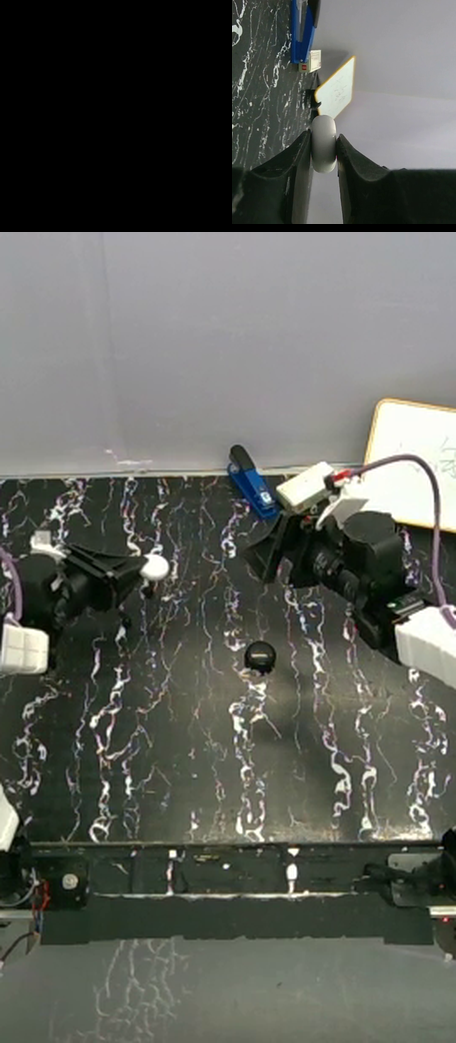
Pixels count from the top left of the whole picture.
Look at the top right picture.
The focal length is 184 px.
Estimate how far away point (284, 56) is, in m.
0.38
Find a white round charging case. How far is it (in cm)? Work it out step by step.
Position in the image: (323, 147)
Edge pixels: (323, 115), (324, 172)
Apparent size = sqrt((324 - 323)^2 + (172 - 115)^2) = 57 px
True size ≈ 4.6 cm
Distance = focal length * true size / apparent size = 184 * 4.6 / 57 = 14.8 cm
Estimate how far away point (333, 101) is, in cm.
72.9
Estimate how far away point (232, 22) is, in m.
0.22
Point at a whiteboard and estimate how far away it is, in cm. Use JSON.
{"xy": [338, 91], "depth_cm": 71.1}
